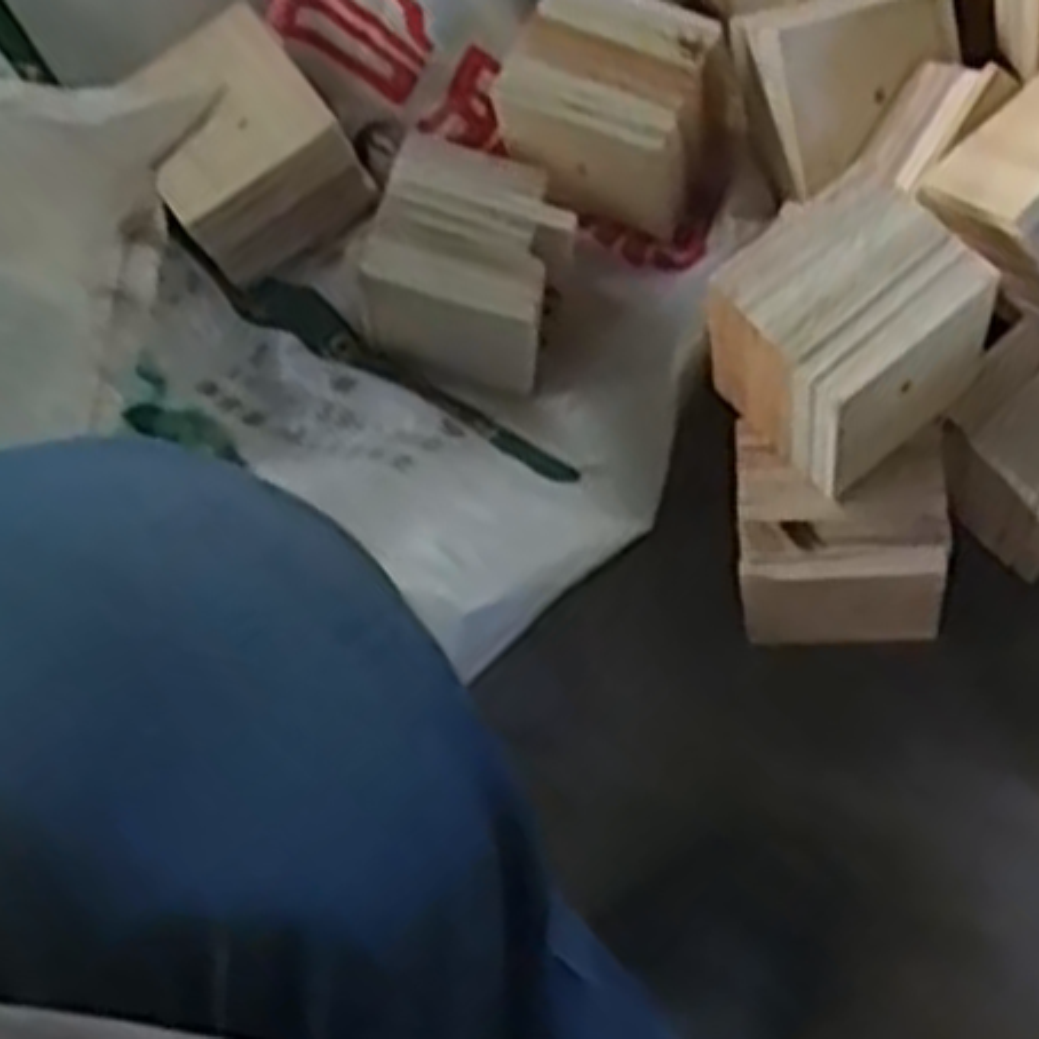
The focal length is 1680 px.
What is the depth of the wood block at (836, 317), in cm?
73.6
